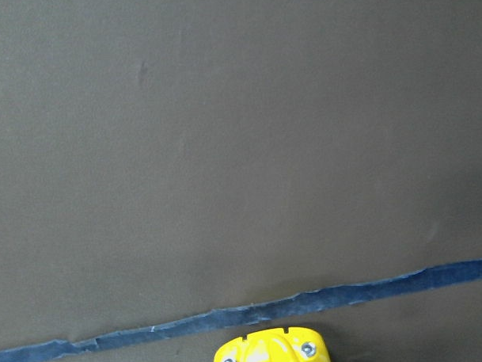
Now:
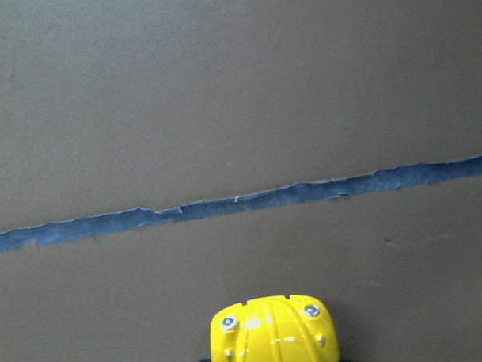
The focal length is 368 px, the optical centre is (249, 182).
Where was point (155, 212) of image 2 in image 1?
[72, 344]
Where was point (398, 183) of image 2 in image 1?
[321, 305]
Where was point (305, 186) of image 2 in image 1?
[224, 313]
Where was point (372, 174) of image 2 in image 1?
[293, 298]
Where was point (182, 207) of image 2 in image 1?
[97, 339]
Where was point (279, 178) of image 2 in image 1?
[196, 306]
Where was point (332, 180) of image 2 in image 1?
[251, 306]
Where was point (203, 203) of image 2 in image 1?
[120, 333]
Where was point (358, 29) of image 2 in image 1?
[278, 130]
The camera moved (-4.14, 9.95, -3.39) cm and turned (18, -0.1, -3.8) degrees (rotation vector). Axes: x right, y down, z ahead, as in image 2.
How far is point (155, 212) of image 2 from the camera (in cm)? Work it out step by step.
Same point in image 1: (72, 344)
Lens distortion: small
With the camera's turn undone = (72, 344) rotated by (-18, 0.1, 3.8) degrees = (17, 494)
Shift in y = 494 − 212 = 282 px
Pixels from centre = 494 − 182 = 312 px
Depth = (focal length × move down − pixels from centre × move ahead) ÷ shift = (368 × 9.95 − 312 × (-3.39)) ÷ 282 = (3661.6 − (-1057.68)) ÷ 282 = 4719.28 ÷ 282 = 16.7 cm
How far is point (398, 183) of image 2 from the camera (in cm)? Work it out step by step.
Same point in image 1: (321, 305)
Lens distortion: small
With the camera's turn undone = (321, 305) rotated by (-18, 0.1, 3.8) degrees = (321, 460)
Shift in y = 460 − 183 = 277 px
Pixels from centre = 460 − 182 = 278 px
Depth = (focal length × move down − pixels from centre × move ahead) ÷ shift = (368 × 9.95 − 278 × (-3.39)) ÷ 277 = (3661.6 − (-942.42)) ÷ 277 = 4604.02 ÷ 277 = 16.6 cm
